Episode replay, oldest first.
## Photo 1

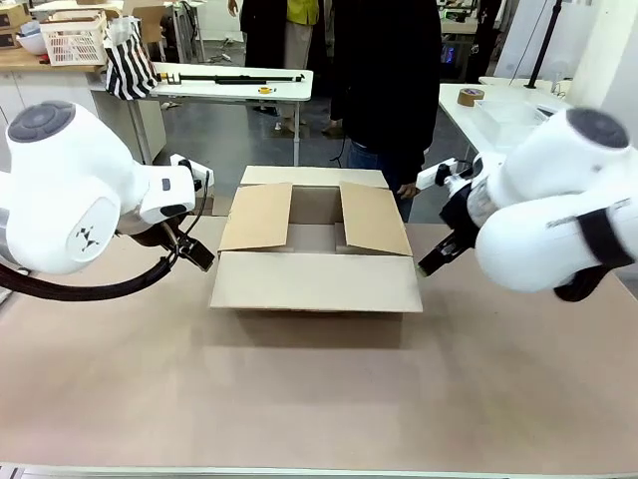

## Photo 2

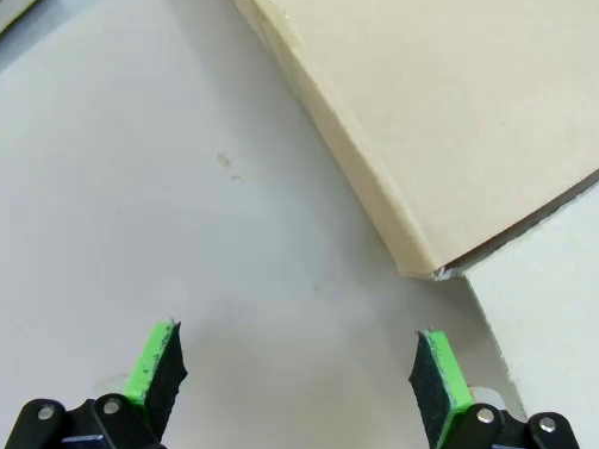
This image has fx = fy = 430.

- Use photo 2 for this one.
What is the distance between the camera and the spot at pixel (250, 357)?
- 238 millimetres from the camera.
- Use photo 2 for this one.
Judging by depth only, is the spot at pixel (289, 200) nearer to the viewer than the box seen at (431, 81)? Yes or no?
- No.
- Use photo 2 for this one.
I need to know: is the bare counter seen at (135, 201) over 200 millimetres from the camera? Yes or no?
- Yes.
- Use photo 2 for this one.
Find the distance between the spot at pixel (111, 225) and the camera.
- Roughly 248 millimetres.
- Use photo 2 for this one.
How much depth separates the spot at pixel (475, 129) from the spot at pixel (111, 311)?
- It's 67 millimetres farther away.
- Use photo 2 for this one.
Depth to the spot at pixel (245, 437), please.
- It's roughly 230 millimetres from the lens.
